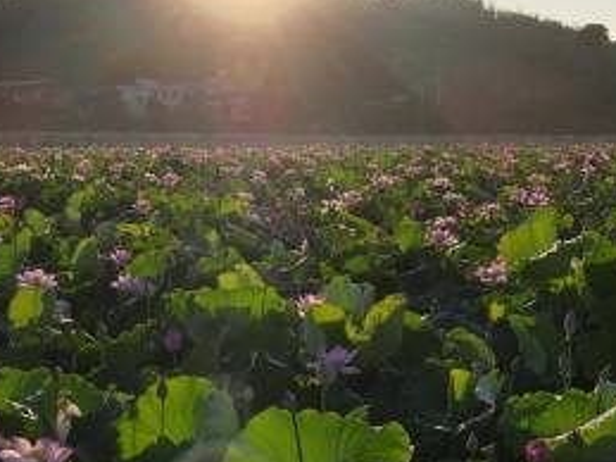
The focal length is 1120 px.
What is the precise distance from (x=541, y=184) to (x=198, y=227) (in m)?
3.11

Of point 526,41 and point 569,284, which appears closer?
point 569,284

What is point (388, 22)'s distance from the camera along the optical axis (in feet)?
208

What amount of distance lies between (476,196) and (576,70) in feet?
171

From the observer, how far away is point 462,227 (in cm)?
487

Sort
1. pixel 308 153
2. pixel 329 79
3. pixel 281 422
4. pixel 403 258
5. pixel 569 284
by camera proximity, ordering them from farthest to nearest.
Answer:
pixel 329 79, pixel 308 153, pixel 403 258, pixel 569 284, pixel 281 422

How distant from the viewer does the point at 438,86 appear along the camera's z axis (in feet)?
163

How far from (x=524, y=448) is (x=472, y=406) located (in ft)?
0.94

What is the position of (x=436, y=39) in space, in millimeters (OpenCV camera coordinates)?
(7139, -10712, 62440)

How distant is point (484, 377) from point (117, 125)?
4131cm

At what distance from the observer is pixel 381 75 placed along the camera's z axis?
56291 mm

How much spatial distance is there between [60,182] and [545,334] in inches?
232

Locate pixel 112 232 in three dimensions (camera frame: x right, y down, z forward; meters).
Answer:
(-0.82, 0.00, 4.64)

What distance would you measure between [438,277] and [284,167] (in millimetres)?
5905

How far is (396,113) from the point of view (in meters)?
41.1

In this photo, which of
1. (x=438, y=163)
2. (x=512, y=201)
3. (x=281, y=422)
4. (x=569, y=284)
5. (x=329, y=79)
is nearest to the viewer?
(x=281, y=422)

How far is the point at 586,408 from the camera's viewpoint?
5.95 feet

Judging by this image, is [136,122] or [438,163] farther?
[136,122]

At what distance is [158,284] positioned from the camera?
11.2 ft

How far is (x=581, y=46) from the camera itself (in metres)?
59.6

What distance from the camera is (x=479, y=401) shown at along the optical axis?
2.16 m

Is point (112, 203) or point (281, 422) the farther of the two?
point (112, 203)

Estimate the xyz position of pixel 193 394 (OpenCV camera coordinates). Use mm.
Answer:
(-177, 251, 1732)
